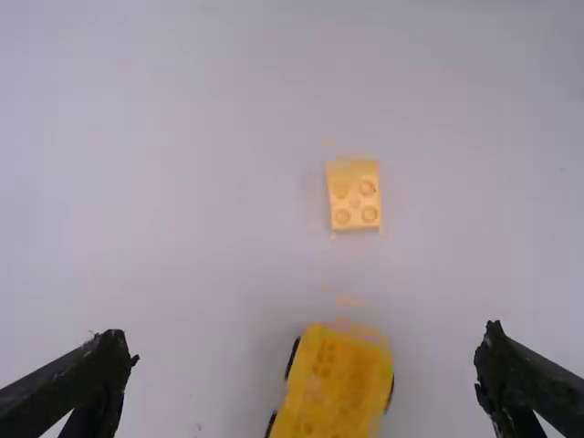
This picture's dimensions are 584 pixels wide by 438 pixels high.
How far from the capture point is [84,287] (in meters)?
0.244

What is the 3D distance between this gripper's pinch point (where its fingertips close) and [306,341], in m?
0.115

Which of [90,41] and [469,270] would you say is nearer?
[469,270]

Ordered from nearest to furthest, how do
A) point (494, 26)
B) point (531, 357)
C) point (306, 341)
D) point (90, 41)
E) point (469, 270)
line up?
point (531, 357) → point (306, 341) → point (469, 270) → point (494, 26) → point (90, 41)

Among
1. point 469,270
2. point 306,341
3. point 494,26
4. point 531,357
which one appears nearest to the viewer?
point 531,357

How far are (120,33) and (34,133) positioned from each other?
0.330 ft

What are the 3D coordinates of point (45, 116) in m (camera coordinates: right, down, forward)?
(-0.193, -0.080, 0.267)

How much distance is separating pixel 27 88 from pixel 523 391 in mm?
352

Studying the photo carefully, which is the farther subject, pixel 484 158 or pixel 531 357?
pixel 484 158

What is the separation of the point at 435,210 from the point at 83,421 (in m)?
0.212

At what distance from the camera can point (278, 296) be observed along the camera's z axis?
0.232 metres

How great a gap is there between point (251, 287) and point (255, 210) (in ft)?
0.170

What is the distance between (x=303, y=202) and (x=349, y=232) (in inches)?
1.45

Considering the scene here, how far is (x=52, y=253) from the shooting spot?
0.250 m

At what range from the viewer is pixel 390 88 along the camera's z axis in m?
0.247

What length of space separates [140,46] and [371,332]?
26.7 cm

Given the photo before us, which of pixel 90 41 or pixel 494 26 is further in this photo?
pixel 90 41

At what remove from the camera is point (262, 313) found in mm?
232

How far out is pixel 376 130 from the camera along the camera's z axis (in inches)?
9.56

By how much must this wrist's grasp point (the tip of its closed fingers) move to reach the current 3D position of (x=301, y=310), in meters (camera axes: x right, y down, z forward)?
(0.001, 0.022, 0.135)

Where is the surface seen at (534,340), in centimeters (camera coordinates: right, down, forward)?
(14.3, 7.2, 21.5)

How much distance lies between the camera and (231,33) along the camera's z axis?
26.3 centimetres

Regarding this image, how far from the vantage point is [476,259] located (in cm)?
22.5

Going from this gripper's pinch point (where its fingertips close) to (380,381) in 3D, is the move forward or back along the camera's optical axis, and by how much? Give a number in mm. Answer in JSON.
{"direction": "forward", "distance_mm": 97}

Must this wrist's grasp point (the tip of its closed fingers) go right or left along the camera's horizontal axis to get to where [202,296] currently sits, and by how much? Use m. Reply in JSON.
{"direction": "left", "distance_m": 0.065}

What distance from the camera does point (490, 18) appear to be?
0.812 feet

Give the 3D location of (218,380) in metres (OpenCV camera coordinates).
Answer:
(-0.052, 0.101, 0.228)
